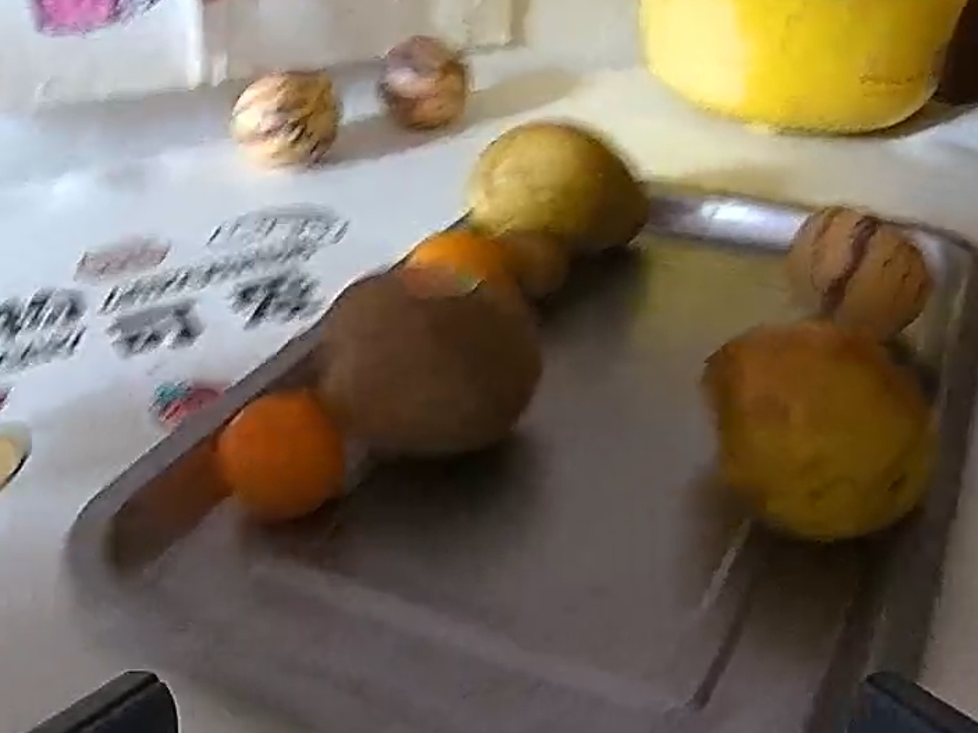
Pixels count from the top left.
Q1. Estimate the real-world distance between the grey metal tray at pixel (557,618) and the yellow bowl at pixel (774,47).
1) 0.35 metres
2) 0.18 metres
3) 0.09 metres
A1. 1

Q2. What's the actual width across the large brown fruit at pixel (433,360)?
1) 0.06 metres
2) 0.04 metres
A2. 1

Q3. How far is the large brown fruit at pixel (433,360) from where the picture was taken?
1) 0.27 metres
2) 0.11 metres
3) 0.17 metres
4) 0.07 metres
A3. 1

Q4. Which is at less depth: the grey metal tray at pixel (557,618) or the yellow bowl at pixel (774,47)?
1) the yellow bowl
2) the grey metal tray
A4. 2

